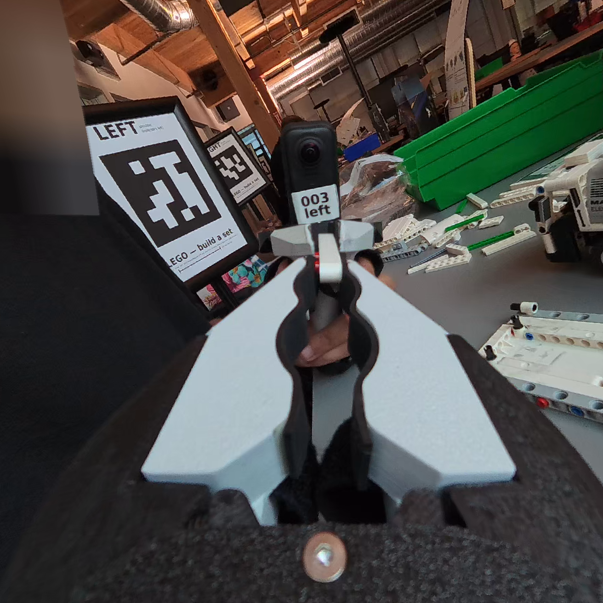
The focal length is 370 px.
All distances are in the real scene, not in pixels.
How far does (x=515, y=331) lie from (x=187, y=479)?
0.762 feet

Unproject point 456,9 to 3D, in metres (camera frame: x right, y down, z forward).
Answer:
(0.494, -0.916, 1.128)

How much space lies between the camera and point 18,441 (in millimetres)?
207

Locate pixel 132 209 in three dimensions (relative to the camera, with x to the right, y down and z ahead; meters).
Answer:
(-0.254, -0.140, 0.592)

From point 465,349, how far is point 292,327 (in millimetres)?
45

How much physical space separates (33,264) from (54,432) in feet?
0.375

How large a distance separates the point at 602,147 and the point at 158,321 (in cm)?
35.6

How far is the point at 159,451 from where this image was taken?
70 mm

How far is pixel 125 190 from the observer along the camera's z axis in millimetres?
591

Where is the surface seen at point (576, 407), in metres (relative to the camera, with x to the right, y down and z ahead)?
(0.131, 0.051, 0.164)

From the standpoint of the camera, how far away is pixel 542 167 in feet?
1.643

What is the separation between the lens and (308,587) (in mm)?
47

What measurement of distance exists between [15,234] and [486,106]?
2.485 feet

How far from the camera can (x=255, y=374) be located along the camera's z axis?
8.5 cm

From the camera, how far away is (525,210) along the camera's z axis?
40.4cm

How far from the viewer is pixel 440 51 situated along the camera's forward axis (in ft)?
14.967

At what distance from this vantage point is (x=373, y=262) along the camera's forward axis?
26.0 centimetres
